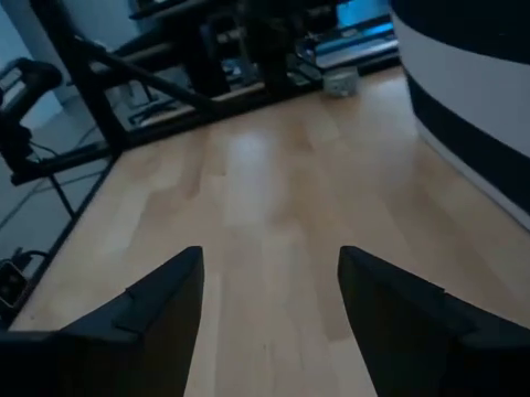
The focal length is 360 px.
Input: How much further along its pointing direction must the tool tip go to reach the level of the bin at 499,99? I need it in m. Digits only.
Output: 0.137
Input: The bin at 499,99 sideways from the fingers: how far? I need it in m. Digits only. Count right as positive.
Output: 0.156
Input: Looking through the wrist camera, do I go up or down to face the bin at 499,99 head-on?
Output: up
